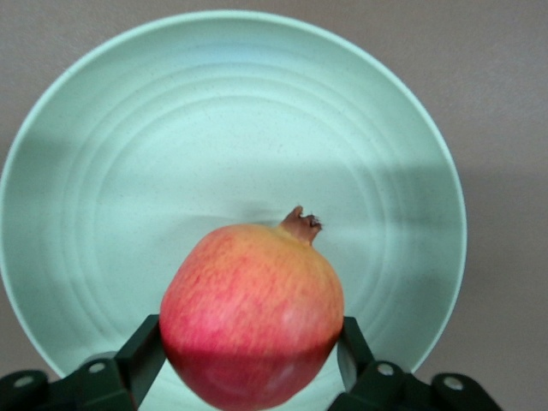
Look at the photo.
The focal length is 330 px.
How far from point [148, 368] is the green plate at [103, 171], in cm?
9.8 cm
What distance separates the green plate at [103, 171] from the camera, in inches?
6.6 in
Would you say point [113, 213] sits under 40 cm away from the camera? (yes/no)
yes
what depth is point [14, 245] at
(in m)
0.158 m
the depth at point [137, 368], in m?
0.121 m
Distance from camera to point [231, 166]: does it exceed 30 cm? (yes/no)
no
